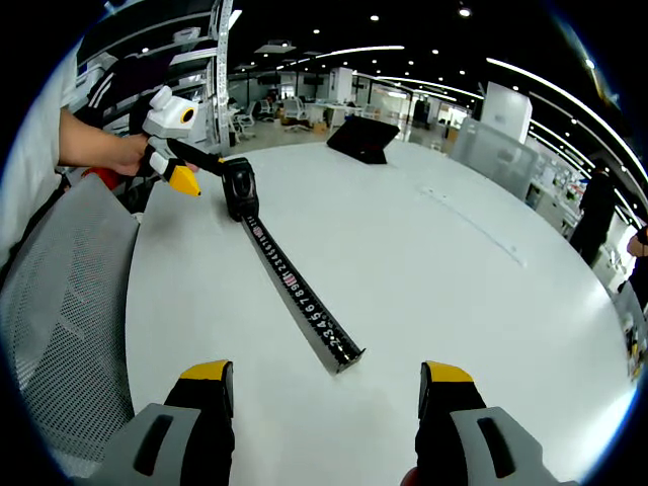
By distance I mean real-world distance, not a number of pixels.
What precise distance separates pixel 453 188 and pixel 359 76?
571.2cm

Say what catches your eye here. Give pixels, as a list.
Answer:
- grey mesh chair [61,305]

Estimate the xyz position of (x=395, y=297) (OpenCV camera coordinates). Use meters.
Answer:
(0.073, 0.042, 0.220)

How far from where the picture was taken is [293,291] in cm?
20.6

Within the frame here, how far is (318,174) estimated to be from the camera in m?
0.445

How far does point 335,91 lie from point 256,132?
7.668ft

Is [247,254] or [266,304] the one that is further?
[247,254]

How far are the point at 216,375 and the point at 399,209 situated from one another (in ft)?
1.189

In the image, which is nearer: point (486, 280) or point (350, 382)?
point (350, 382)

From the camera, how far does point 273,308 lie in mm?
199

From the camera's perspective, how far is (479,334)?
185mm

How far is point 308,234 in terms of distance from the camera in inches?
11.30

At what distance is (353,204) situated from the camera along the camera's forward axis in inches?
14.03

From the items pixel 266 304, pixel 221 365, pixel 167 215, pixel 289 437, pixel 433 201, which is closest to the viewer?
pixel 221 365

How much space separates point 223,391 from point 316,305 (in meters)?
0.127

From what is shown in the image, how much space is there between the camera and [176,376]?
133 millimetres

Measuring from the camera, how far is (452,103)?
12.473 ft

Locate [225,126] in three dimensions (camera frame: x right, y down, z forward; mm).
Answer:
(-487, -633, 801)
